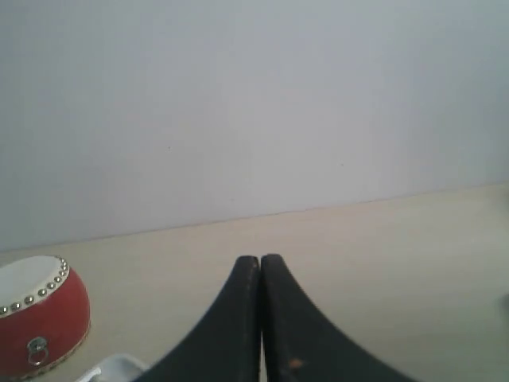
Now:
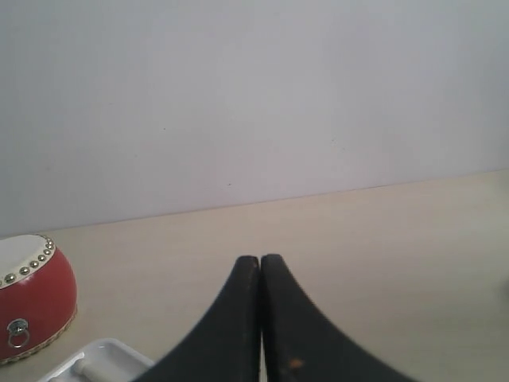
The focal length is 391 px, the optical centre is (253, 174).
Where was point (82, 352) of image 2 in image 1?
[98, 368]
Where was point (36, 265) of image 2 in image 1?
[52, 286]
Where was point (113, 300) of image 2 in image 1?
[124, 315]
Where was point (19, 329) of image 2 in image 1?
[38, 347]
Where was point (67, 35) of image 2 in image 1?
[74, 59]
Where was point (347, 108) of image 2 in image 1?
[344, 126]
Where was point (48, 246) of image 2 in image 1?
[63, 267]
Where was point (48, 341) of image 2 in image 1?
[65, 356]
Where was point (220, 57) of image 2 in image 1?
[222, 79]
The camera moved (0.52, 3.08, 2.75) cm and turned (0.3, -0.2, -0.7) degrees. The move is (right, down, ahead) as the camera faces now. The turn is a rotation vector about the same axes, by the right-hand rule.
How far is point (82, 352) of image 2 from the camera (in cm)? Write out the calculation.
In image 1: (98, 368)
Lens distortion: small
Without the rotation = (98, 368) rotated by (-0.3, 0.2, 0.7) degrees = (97, 368)
Shift in y = 368 - 352 = 16 px
Pixels from centre = 368 - 174 = 194 px
Depth = (focal length * move down - pixels from centre * move ahead) / shift = (391 * 3.08 - 194 * 2.75) / 16 = (1204.28 - 533.5) / 16 = 670.78 / 16 = 41.9 cm
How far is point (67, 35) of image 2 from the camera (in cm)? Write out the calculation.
In image 1: (74, 59)
Lens distortion: small
Without the rotation = (74, 59) rotated by (-0.3, 0.2, 0.7) degrees = (77, 59)
Shift in y = 59 - 35 = 24 px
Pixels from centre = 59 - 174 = -115 px
Depth = (focal length * move down - pixels from centre * move ahead) / shift = (391 * 3.08 - (-115) * 2.75) / 24 = (1204.28 - (-316.25)) / 24 = 1520.53 / 24 = 63.4 cm
